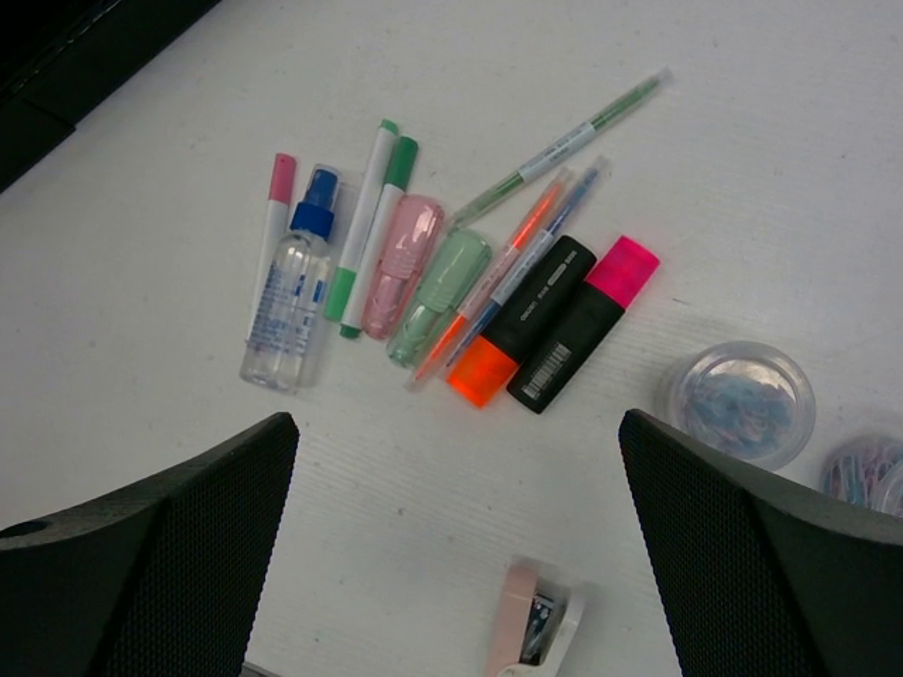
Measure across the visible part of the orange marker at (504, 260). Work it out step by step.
Real size ≈ 14.9 cm
Edge pixels: (414, 385), (569, 172)
Apparent size = √((569 − 414)² + (385 − 172)²) = 263 px
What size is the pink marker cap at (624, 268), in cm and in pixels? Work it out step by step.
Real size ≈ 3.2 cm
Edge pixels: (606, 294), (641, 245)
Apparent size = √((641 − 606)² + (294 − 245)²) = 60 px
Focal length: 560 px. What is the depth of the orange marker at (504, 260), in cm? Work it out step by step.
Distance from the camera = focal length × real size / apparent size = 560 × 14.9 / 263 = 31.7 cm
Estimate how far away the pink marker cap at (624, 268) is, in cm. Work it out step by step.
Distance from the camera = focal length × real size / apparent size = 560 × 3.2 / 60 = 29.9 cm
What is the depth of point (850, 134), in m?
0.29
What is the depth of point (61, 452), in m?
0.35
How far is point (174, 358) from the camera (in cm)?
34.6
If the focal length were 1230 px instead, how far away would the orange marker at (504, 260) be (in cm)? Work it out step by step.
Distance from the camera = focal length × real size / apparent size = 1230 × 14.9 / 263 = 69.7 cm
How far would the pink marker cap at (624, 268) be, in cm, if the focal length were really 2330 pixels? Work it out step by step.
Distance from the camera = focal length × real size / apparent size = 2330 × 3.2 / 60 = 124.3 cm
